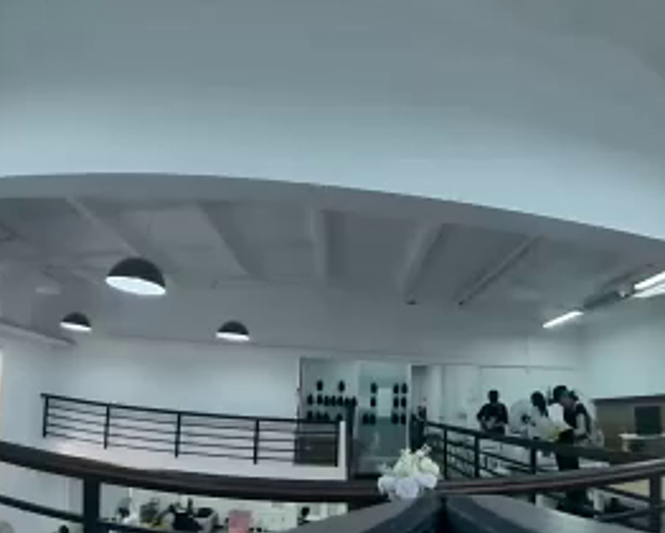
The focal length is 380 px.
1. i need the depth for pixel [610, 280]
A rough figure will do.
510 centimetres
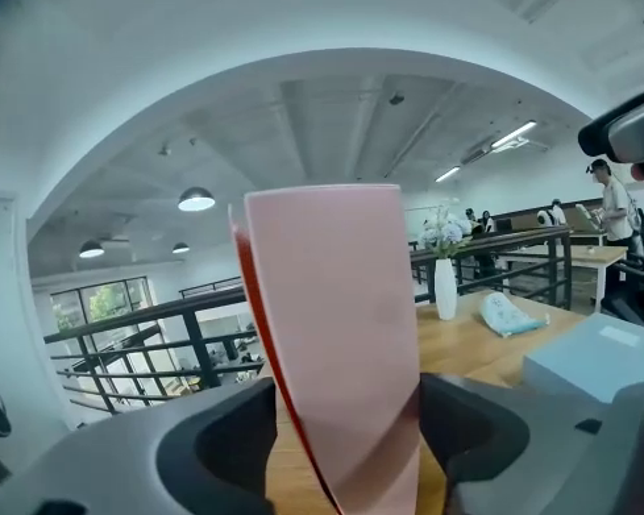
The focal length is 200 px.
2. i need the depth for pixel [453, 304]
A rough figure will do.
57 centimetres
